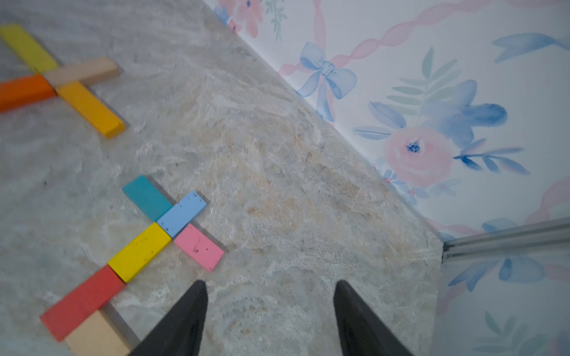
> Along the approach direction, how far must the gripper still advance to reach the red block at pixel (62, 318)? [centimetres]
about 5.1 cm
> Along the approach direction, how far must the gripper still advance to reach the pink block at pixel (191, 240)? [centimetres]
about 13.6 cm
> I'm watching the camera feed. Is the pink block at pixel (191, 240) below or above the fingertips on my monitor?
above
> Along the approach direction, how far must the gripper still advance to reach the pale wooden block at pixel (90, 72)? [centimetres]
about 27.2 cm
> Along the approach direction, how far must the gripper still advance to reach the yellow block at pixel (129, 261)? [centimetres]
about 10.0 cm
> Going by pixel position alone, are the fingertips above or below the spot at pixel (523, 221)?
below
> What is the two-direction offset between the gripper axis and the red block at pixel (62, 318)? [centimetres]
20.3 cm left and 11.0 cm down
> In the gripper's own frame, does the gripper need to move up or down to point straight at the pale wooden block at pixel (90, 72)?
up
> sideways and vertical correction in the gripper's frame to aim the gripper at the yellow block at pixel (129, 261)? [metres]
0.165 m left and 0.093 m down
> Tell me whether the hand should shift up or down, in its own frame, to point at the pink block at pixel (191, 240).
down
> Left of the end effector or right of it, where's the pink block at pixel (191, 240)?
left
